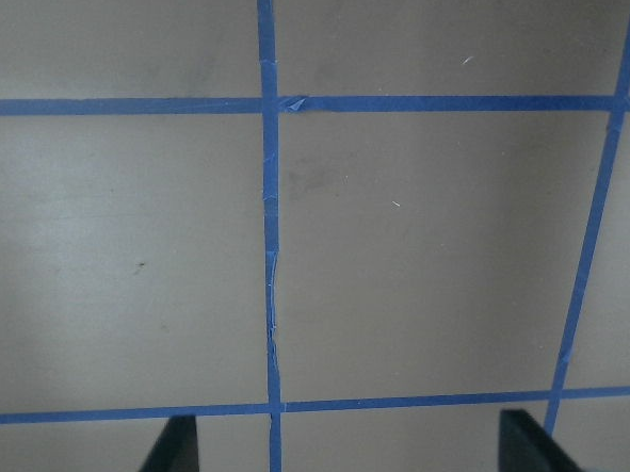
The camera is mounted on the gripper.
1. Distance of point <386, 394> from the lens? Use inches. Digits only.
15.9
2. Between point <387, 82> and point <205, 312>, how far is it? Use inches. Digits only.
8.1
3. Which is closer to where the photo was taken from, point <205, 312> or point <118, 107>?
point <118, 107>
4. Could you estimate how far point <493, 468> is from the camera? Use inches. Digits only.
17.4
